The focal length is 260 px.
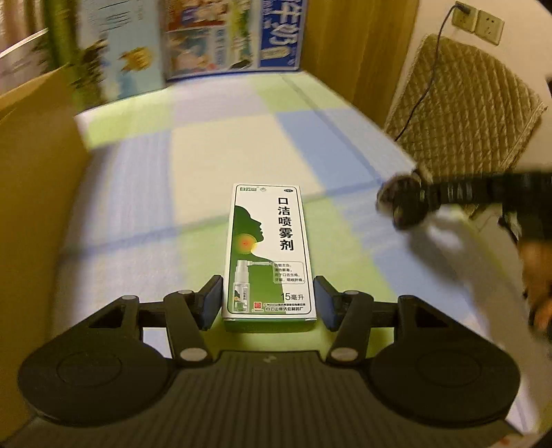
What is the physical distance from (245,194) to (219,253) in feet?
0.167

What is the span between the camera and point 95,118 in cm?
33.9

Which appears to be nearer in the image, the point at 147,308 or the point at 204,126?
the point at 147,308

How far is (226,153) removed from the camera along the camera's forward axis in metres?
0.286

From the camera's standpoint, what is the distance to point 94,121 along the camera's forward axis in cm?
33.2

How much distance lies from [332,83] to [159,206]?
2.143ft

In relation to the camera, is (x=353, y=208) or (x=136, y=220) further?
(x=353, y=208)

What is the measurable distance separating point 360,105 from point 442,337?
0.869 meters

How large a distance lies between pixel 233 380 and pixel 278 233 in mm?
133

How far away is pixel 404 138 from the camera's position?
2.370 feet

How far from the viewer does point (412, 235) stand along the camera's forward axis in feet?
0.742

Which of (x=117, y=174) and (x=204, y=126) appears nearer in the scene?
(x=117, y=174)

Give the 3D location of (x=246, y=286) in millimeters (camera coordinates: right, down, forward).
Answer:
(-14, 41, 151)

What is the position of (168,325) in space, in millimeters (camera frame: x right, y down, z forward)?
(-33, 35, 74)

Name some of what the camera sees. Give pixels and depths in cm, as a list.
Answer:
- bench [207,152]: 28.4 cm
- green-and-white cardboard medicine box [268,255]: 16.7 cm

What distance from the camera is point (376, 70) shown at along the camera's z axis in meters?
0.684

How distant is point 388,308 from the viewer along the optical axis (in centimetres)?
9.0

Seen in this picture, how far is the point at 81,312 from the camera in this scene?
15.1 cm
